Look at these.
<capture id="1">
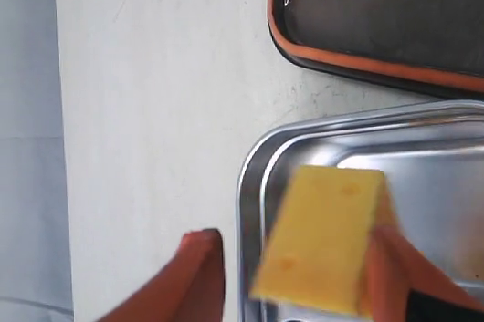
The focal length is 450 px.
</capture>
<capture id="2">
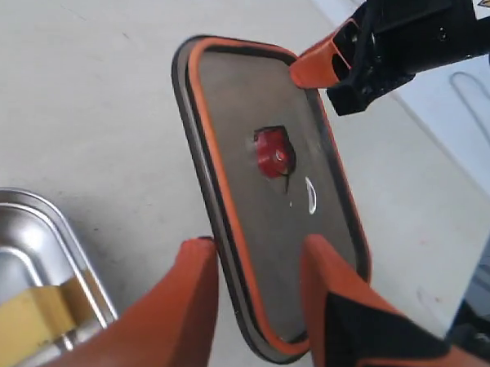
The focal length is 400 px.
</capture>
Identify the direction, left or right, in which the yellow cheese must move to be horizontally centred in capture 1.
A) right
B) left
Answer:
B) left
